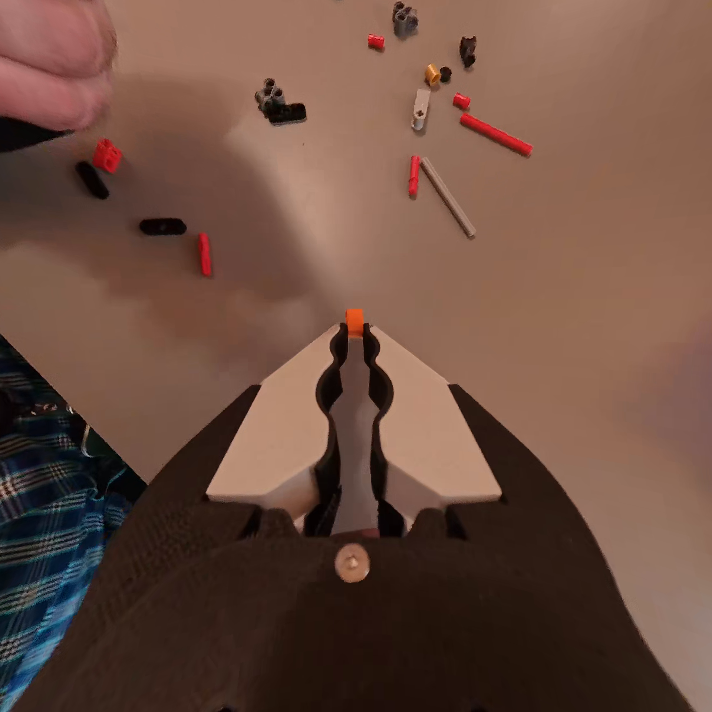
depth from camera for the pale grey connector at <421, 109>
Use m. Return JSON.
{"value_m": 0.178}
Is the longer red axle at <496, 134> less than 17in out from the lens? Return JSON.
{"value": true}
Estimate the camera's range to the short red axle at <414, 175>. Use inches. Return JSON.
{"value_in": 6.9}
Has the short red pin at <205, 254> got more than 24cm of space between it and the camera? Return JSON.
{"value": false}
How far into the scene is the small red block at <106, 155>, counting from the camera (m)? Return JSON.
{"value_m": 0.165}
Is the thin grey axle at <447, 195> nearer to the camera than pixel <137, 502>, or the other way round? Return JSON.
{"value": "pixel <137, 502>"}
